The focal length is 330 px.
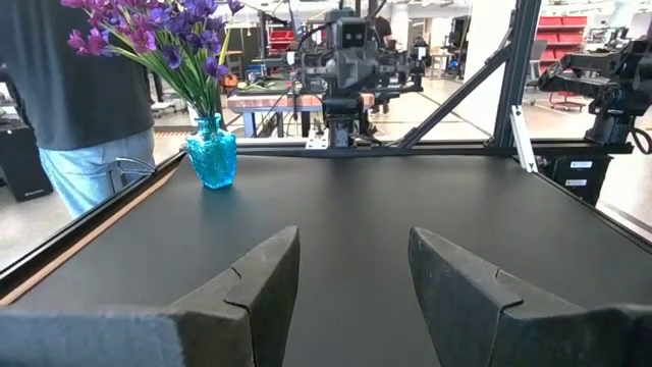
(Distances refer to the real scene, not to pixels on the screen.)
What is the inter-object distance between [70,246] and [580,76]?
1.09 meters

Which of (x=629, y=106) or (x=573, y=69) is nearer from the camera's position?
(x=629, y=106)

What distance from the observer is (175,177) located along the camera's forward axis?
2.225ft

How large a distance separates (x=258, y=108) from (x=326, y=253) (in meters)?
1.76

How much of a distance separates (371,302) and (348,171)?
1.236 ft

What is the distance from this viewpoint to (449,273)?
0.08m

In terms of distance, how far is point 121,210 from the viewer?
0.55 m

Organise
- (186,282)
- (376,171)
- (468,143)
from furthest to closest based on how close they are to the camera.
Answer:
(468,143) → (376,171) → (186,282)

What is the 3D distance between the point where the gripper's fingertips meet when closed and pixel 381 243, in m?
0.34

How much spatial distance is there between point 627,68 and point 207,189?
882 mm

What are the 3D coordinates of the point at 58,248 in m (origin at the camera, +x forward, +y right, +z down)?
(0.438, -0.362, 0.082)

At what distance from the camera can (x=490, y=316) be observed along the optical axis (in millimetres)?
63

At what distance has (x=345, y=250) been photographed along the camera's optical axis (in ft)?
1.40

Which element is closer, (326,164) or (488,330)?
(488,330)

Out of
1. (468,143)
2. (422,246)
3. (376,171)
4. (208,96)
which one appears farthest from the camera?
(468,143)

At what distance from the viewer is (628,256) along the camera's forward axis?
0.40 m

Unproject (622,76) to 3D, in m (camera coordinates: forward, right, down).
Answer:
(0.682, 0.615, -0.230)

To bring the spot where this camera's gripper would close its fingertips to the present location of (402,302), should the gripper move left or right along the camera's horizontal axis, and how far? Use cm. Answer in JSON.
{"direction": "right", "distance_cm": 6.7}

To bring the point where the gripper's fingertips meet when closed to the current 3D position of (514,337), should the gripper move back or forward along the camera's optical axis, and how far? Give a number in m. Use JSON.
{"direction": "back", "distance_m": 0.053}

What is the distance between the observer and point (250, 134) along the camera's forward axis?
205.4 cm

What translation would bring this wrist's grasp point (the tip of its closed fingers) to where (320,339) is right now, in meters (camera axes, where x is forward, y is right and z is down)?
(0.188, -0.017, 0.119)

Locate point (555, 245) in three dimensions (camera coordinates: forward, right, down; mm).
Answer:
(425, 296, 76)

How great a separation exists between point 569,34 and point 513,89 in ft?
14.84

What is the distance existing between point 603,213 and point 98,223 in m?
0.78

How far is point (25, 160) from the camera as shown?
3015 mm

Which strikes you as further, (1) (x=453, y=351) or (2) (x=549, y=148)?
(2) (x=549, y=148)

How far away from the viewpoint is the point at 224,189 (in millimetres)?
622
